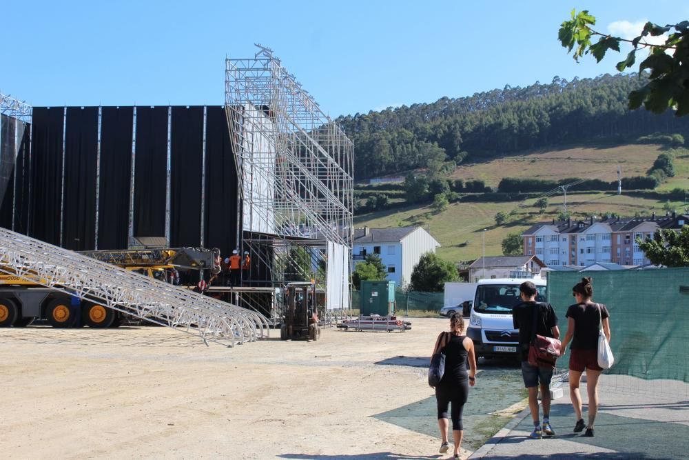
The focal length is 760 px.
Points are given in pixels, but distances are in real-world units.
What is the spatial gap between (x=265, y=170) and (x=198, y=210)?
412 cm

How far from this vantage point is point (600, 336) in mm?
8617

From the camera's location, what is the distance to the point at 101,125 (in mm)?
38250

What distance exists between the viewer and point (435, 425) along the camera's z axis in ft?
31.5

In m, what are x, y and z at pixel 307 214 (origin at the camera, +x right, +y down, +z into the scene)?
(-1.69, -0.70, 34.88)

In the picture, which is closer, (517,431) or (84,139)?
(517,431)

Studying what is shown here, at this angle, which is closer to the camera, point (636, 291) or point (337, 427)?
point (337, 427)

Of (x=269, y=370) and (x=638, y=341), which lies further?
(x=269, y=370)

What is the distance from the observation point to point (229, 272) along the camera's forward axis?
34625 mm

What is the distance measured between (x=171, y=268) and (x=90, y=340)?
713 cm

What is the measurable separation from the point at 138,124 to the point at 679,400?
3166cm

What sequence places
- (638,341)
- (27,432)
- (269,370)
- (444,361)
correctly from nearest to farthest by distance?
(444,361) → (27,432) → (638,341) → (269,370)

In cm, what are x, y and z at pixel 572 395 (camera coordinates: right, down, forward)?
(262, 189, 870)

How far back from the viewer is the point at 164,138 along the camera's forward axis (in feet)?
123

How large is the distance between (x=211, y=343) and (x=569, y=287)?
502 inches

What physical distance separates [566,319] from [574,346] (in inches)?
182

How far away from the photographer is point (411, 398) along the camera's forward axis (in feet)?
40.3

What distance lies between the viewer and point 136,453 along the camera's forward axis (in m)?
8.05

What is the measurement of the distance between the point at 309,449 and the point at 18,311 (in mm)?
24896

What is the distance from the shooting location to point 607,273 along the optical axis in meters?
12.4

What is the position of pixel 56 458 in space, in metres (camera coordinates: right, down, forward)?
(-2.97, 2.35, 7.82)

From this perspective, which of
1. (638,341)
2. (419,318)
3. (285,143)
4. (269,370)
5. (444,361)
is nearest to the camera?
(444,361)

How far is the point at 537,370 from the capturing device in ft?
28.2
